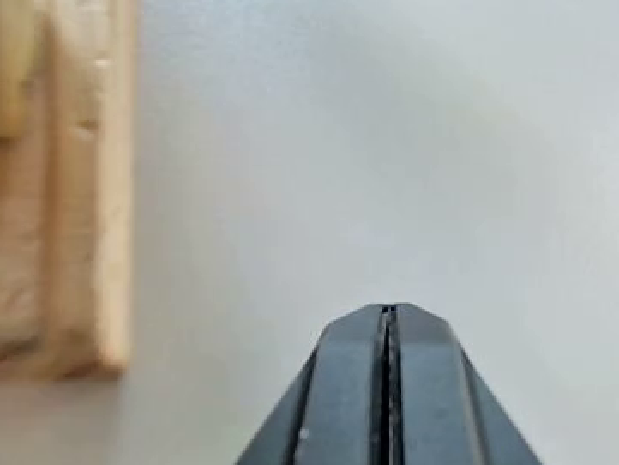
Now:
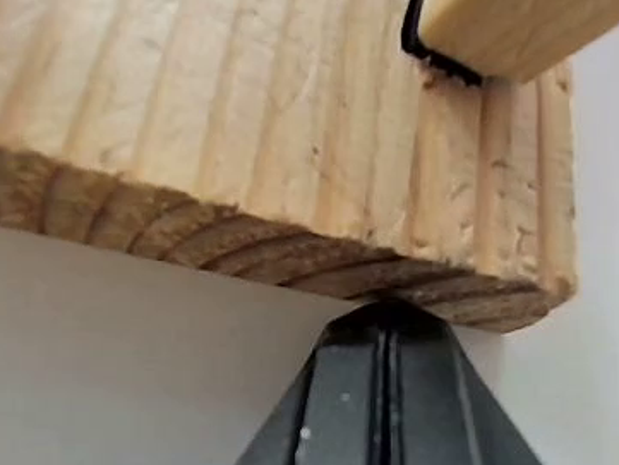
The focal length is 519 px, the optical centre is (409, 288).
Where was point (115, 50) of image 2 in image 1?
out of view
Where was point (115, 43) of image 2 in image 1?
out of view
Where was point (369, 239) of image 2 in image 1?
out of view
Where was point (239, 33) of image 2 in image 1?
out of view
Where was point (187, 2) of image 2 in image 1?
out of view
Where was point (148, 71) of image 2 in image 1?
out of view
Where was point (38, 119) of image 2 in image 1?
out of view
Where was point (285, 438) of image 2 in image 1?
on the gripper
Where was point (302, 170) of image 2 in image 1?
out of view
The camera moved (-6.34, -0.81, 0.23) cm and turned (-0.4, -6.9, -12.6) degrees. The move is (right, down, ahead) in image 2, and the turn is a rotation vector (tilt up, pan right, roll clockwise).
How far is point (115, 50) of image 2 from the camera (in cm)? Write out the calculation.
Same point in image 1: out of view, so can't triangulate
Depth by eye ≈ 7.0 cm
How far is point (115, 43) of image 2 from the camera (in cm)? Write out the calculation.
Same point in image 1: out of view, so can't triangulate
Depth by eye ≈ 7.0 cm
